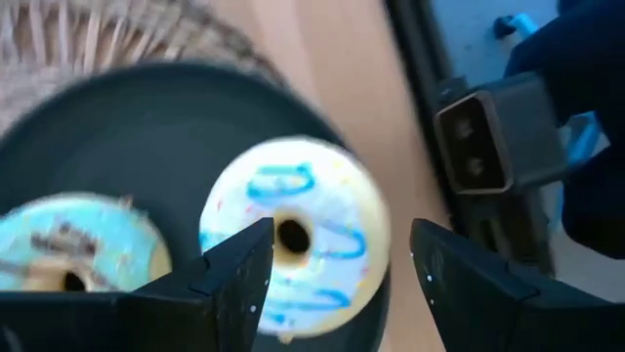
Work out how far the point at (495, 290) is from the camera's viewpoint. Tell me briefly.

The depth is 2.5 inches.

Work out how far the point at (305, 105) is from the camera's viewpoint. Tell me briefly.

The depth is 5.5 inches.

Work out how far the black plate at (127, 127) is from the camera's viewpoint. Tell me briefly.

The depth is 5.9 inches.

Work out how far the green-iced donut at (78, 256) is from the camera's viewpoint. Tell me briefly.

The depth is 4.6 inches.

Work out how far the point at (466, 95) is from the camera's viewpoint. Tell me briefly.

The depth is 5.2 inches.

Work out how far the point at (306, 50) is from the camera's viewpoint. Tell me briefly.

The depth is 6.4 inches.

